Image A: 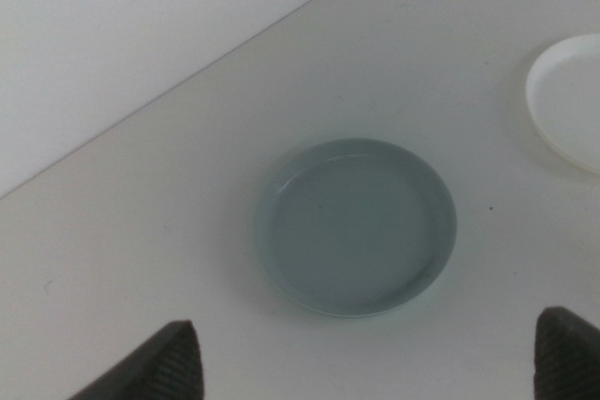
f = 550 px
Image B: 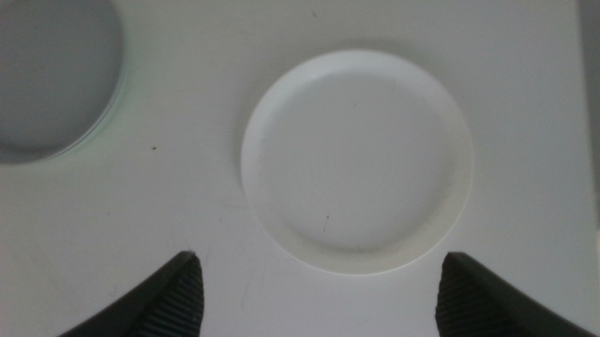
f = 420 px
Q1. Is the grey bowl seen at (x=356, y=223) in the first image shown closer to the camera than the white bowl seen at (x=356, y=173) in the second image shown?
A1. No.

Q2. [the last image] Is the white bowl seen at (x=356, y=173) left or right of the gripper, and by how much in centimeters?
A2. 4.1cm to the right.

